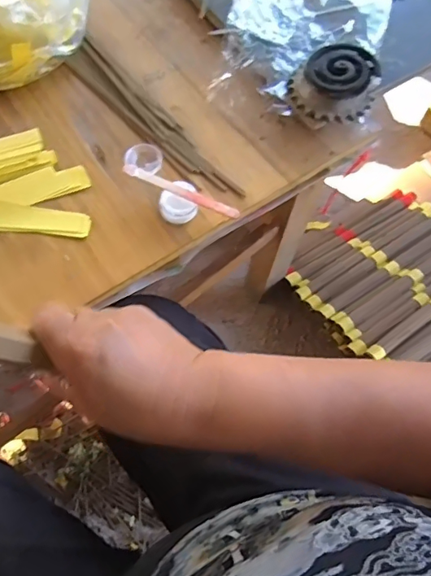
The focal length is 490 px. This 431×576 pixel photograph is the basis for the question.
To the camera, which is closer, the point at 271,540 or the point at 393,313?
the point at 271,540

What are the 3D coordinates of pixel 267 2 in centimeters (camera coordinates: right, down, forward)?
(5.6, -31.8, 58.3)

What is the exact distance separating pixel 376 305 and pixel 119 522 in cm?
54.8

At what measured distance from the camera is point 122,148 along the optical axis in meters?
0.53

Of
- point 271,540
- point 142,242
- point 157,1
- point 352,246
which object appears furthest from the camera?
point 352,246

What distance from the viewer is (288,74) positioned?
1.843 feet

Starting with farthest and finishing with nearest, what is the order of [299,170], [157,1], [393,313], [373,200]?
[373,200] → [393,313] → [157,1] → [299,170]

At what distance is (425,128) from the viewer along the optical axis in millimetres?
1131

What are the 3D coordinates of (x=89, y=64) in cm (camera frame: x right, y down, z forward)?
(-14.7, -25.5, 57.0)

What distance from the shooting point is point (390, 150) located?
1117 millimetres

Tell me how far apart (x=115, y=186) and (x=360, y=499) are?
1.213ft

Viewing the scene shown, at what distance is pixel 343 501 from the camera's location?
0.27m

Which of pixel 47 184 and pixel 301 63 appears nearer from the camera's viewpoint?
pixel 47 184

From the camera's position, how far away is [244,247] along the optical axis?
0.68 m

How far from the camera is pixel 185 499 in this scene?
1.398ft

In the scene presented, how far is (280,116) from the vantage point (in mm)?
560

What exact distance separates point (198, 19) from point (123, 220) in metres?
0.29

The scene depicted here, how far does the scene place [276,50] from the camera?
1.841ft

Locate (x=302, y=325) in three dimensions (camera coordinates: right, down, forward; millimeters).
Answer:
(158, 71, 935)

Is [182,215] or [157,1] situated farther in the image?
[157,1]

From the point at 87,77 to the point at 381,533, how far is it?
0.53 meters

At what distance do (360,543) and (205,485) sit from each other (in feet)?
0.67

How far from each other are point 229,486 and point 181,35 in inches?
20.08
